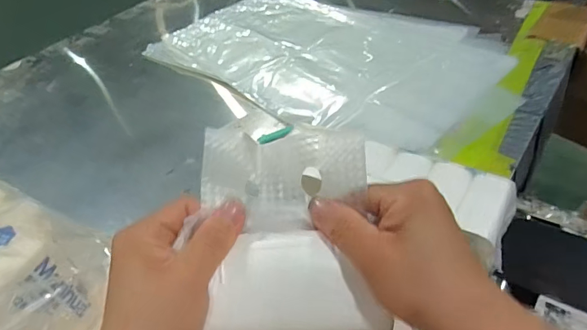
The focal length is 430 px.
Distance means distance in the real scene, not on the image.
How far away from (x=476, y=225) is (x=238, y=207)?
17.06 inches

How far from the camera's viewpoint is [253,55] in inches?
47.76

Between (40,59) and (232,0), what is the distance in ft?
2.169

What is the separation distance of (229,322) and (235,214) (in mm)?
64

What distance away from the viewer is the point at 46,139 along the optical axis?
1041 millimetres

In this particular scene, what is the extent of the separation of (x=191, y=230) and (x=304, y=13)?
122.8 cm

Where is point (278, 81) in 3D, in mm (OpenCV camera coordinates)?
(-37, -212, 1104)

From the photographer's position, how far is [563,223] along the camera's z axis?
0.672 metres

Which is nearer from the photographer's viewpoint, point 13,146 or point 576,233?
point 576,233

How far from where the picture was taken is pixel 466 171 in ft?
2.193

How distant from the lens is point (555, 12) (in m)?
1.225

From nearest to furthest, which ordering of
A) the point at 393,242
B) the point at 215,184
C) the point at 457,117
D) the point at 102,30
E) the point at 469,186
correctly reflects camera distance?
the point at 393,242
the point at 215,184
the point at 469,186
the point at 457,117
the point at 102,30

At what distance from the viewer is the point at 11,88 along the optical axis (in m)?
1.329

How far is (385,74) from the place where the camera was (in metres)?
1.063

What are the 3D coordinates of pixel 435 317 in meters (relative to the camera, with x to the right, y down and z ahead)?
(0.072, 0.077, 0.215)

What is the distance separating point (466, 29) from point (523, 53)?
198mm

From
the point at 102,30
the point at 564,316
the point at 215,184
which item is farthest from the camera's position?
the point at 102,30

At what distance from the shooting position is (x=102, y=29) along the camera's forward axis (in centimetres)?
146.9

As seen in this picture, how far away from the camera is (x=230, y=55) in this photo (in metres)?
1.234

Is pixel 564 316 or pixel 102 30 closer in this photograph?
pixel 564 316

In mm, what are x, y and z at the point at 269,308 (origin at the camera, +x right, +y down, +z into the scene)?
(-14, 85, 256)

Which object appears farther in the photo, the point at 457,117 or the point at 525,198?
the point at 457,117

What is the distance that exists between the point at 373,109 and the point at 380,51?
26.0 centimetres
